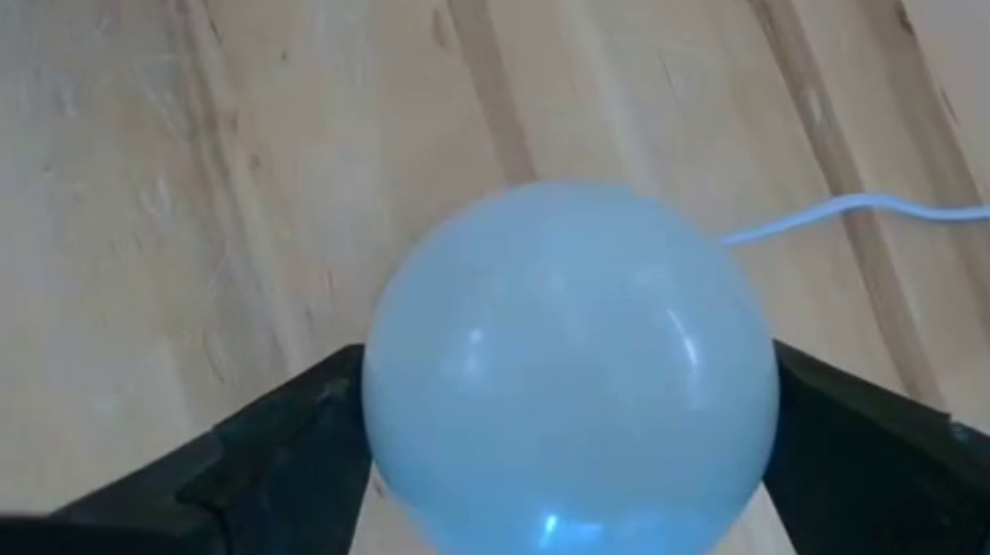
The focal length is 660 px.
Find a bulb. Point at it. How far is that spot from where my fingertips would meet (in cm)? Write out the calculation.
Where the fingertips would meet: pixel (560, 384), depth ≈ 10.9 cm
Bulb: pixel (572, 384), depth ≈ 8.4 cm
Ahead = object depth - fingertip depth = 8.4 - 10.9 = -2.5 cm
Right of the fingertips ≈ -0.1 cm
Down from the fingertips ≈ -0.4 cm
Total distance = √(ahead² + right² + down²) = √((-2.5)² + (-0.1)² + (-0.4)²) = 2.5 cm
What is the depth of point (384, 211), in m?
0.242
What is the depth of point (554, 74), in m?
0.252
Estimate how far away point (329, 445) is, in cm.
8.4
